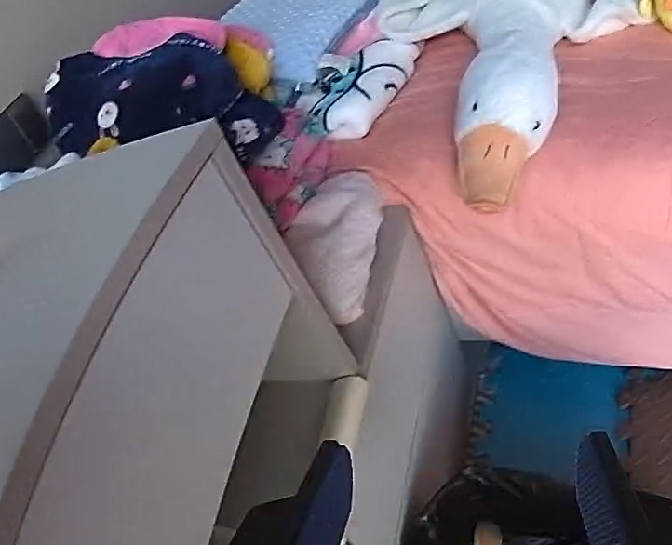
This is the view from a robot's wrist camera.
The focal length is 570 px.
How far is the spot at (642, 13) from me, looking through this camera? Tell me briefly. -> 83.2 cm from the camera.
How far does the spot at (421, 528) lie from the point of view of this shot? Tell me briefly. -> Maybe 66.5 cm.
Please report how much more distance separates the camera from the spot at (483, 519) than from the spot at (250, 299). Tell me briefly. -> by 28.1 cm
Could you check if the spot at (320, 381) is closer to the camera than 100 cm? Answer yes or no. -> yes
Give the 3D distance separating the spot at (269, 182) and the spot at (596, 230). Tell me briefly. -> Around 42.5 cm, point to point.
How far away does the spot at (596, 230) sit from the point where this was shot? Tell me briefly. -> Roughly 68.7 cm from the viewpoint.
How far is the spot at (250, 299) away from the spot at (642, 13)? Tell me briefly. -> It comes to 85.7 cm.
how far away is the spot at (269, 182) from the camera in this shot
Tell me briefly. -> 71.3 cm from the camera.
